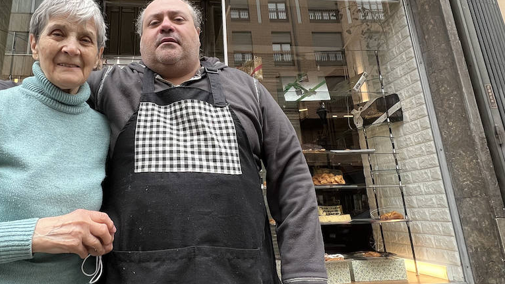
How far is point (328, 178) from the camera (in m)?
3.463
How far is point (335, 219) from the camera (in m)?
3.332
